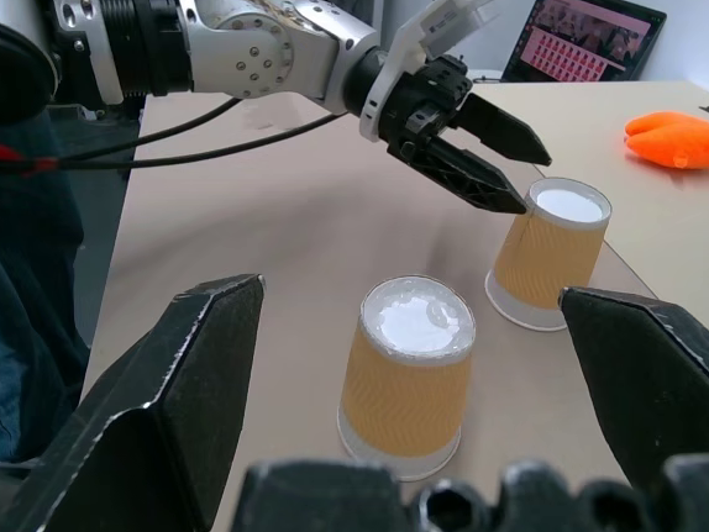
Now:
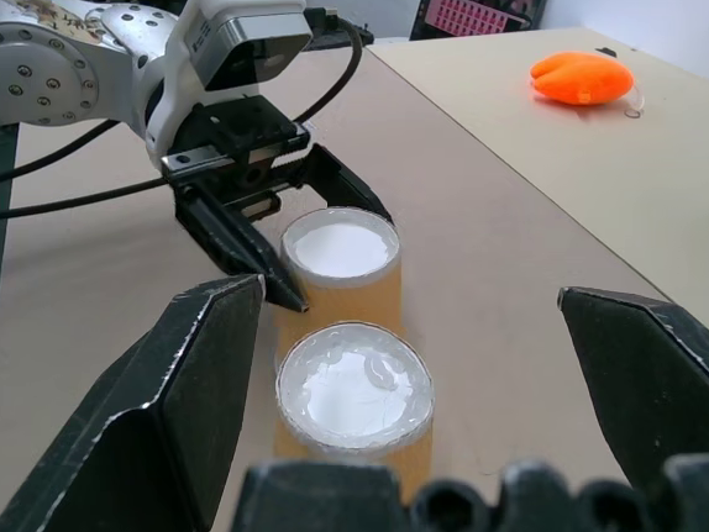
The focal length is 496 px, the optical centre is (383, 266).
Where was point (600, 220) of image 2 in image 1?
[683, 297]
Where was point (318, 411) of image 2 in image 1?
hidden
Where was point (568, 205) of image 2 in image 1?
[650, 276]
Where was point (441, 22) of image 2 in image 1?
[537, 61]
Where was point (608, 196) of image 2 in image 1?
[694, 272]
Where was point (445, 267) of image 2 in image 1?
[515, 325]
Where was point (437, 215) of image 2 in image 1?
hidden
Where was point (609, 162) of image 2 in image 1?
[700, 234]
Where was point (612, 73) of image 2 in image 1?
out of view
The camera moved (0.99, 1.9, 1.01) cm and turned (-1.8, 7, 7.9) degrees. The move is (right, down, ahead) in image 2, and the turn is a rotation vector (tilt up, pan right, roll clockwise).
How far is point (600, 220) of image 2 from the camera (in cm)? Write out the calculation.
In image 1: (683, 297)
Lens distortion: small
Corrected for the turn = (683, 297) rotated by (1.8, -7, -7.9) degrees = (606, 245)
Disparity in y = 245 − 220 = 25 px
Pixels from centre = 245 − 266 = -21 px
Depth = (focal length × move down − pixels from centre × move ahead) / disparity = (496 × 1.9 − (-21) × 1.01) / 25 = (942.4 − (-21.21)) / 25 = 963.61 / 25 = 38.5 cm
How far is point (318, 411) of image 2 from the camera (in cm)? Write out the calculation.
In image 1: hidden, so can't triangulate
Estimated depth ≈ 15.4 cm
